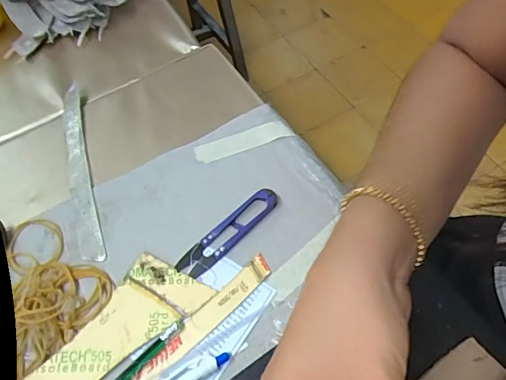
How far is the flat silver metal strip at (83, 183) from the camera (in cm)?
39.2
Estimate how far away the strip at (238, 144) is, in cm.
39.6
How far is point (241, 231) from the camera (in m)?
0.34
